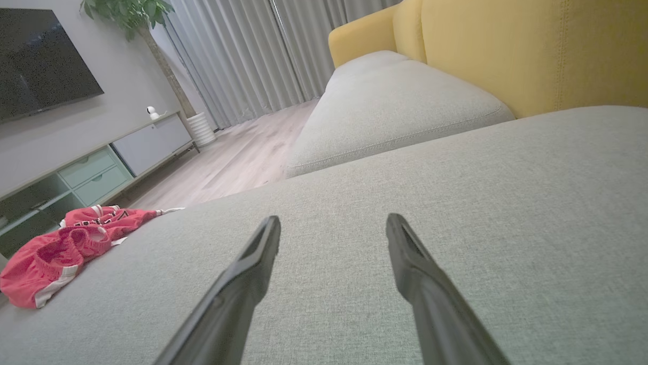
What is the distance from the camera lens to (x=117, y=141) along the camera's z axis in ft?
7.052

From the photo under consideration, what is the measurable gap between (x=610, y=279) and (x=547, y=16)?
1.628 ft

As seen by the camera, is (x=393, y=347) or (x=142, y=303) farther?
(x=142, y=303)

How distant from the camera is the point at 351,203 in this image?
0.315m

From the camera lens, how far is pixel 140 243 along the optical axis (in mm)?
438

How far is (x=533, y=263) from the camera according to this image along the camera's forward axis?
0.178 metres

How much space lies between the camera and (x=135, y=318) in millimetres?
269

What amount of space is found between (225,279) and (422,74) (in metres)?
1.036

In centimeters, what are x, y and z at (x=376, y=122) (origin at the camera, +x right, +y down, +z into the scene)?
(12.9, -14.7, 65.4)

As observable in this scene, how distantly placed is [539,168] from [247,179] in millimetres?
1652

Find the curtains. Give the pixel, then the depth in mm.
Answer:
(243, 46), 3579 mm

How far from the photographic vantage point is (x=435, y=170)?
32.6 centimetres

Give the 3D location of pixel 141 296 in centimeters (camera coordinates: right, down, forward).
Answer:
(-21.4, 13.3, 29.9)

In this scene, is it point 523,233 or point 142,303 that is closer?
point 523,233

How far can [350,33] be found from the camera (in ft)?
8.522

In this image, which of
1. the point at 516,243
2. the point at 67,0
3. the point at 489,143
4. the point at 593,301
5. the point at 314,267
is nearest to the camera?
the point at 593,301

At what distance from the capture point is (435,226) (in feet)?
0.784

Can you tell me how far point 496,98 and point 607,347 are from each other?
2.185 ft
